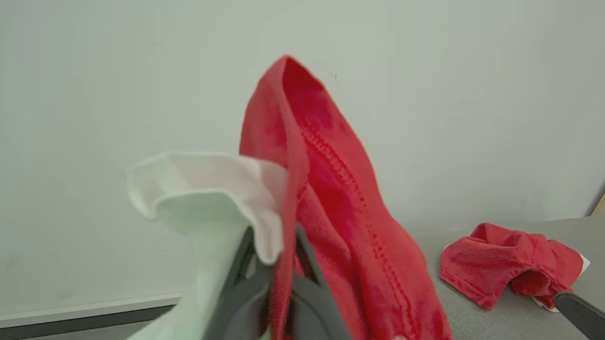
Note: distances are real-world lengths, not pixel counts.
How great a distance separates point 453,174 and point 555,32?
0.449 meters

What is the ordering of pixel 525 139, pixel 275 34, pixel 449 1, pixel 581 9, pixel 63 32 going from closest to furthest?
1. pixel 63 32
2. pixel 275 34
3. pixel 449 1
4. pixel 581 9
5. pixel 525 139

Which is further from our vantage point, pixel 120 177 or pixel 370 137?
pixel 370 137

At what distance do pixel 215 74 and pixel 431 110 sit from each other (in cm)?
55.7

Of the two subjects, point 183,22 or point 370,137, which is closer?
point 183,22

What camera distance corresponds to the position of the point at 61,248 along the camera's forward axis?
62.1 centimetres

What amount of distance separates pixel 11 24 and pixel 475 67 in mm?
962

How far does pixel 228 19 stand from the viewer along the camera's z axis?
0.621 metres

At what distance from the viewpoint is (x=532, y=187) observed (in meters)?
1.307

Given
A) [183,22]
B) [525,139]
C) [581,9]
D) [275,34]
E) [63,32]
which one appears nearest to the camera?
[63,32]

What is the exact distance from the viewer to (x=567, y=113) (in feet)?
3.980

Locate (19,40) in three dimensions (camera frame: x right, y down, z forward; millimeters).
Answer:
(-416, -194, 486)

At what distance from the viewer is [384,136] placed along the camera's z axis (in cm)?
88.9

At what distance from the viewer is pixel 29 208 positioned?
57.0 centimetres

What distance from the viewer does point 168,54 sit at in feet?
1.947

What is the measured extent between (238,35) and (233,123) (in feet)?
0.518

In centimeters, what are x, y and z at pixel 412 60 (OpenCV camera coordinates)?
(24.4, -24.3, 83.8)

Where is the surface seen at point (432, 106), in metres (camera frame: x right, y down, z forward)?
(0.320, -0.155, 0.923)

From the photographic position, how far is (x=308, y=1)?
2.219 feet

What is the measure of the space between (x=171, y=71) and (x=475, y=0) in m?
0.691

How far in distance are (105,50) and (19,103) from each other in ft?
0.518

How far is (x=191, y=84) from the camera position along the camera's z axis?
630mm

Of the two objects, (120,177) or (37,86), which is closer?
(37,86)
